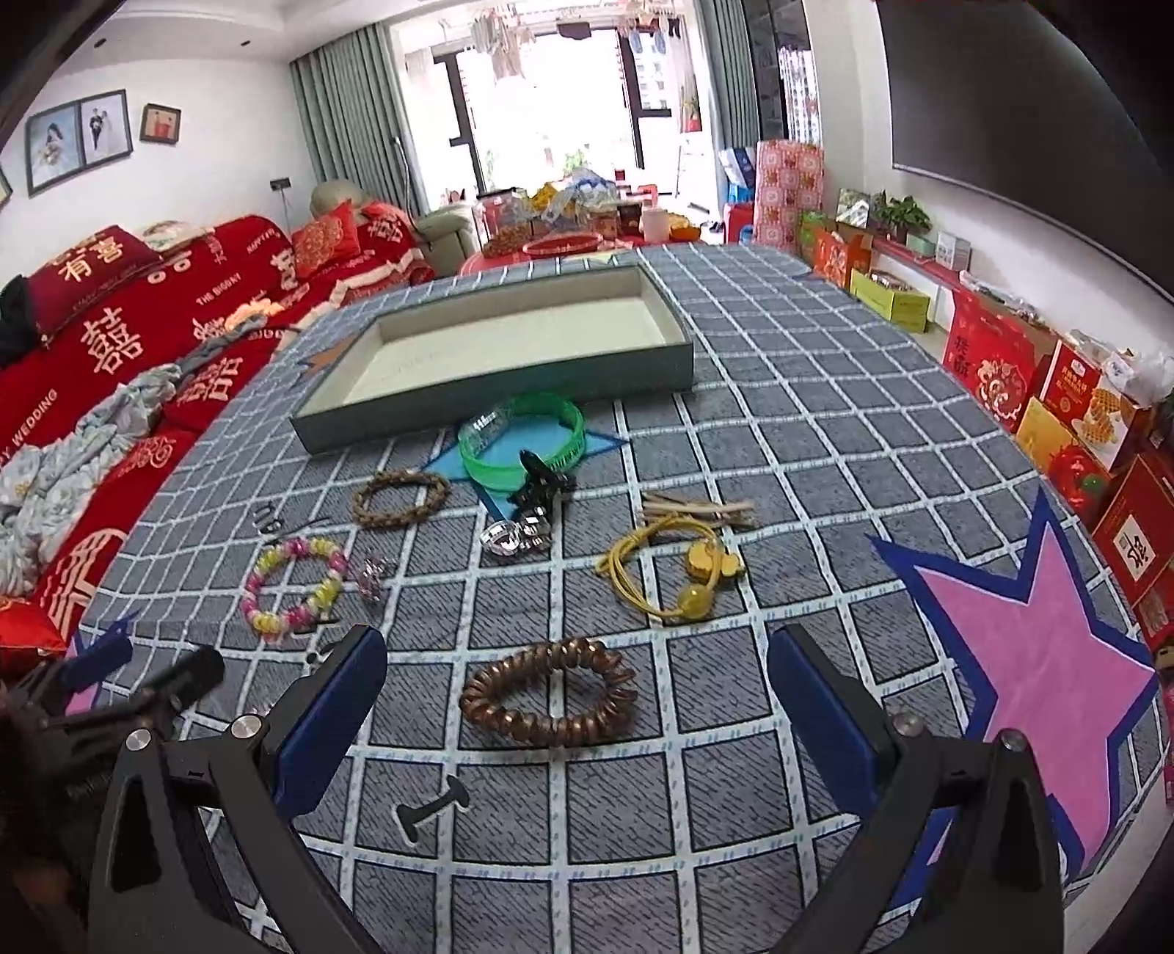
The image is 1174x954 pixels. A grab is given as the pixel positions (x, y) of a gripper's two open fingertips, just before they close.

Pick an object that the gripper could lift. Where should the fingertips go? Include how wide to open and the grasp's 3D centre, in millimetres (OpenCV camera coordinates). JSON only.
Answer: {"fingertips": [[544, 778], [553, 628]], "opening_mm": 59, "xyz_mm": [-9, 70, 149]}

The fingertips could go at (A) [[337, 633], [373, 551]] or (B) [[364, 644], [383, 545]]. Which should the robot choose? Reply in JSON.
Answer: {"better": "B", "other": "slips"}

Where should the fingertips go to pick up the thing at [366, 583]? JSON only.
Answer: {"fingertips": [[344, 601], [404, 582]]}

